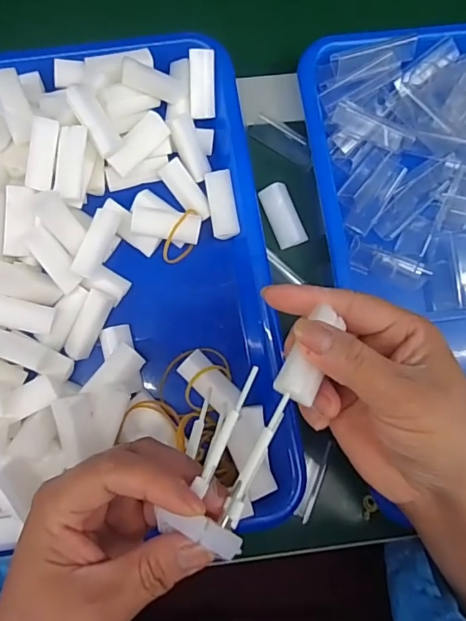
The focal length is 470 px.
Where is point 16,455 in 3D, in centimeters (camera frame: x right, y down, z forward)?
(-12.0, 8.0, 25.5)

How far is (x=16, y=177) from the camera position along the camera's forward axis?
294 mm

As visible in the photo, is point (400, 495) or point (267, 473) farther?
point (267, 473)

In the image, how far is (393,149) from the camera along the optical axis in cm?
34.2

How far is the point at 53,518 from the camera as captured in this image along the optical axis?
19.4 centimetres

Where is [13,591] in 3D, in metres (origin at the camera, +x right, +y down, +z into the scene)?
(-0.094, 0.119, 0.200)

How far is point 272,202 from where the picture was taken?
1.099 ft

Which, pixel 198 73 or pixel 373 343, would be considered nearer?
pixel 373 343

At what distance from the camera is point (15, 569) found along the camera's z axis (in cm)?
20.1

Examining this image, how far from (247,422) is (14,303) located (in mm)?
168

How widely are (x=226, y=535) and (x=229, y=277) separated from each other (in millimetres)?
176

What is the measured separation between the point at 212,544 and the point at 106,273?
179 millimetres

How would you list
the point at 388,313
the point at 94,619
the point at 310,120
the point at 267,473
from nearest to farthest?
the point at 94,619
the point at 388,313
the point at 267,473
the point at 310,120

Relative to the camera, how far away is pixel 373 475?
249 mm

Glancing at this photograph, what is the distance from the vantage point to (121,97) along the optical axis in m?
0.296

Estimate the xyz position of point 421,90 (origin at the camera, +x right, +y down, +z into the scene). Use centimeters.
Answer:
(13.3, -15.8, 34.2)

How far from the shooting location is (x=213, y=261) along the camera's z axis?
33.1cm

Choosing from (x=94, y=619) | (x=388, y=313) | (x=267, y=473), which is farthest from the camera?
(x=267, y=473)

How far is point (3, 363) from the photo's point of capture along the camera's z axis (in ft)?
0.911

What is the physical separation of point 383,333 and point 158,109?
218 mm

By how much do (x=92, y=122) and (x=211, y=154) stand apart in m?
0.090

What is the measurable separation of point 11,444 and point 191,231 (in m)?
0.167
